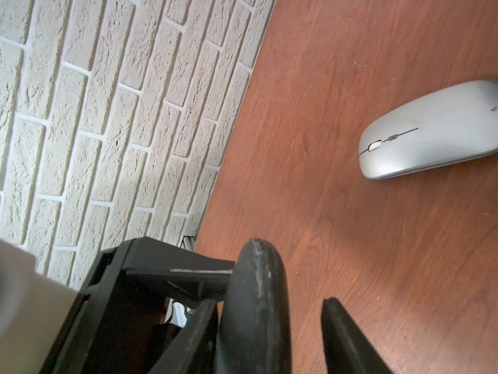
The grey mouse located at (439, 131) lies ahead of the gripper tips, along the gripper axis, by 13 centimeters.
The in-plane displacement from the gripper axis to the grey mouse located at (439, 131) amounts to 14 centimeters right and 4 centimeters up.
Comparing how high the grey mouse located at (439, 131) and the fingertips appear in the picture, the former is higher.
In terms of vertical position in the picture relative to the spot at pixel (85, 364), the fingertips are further up.
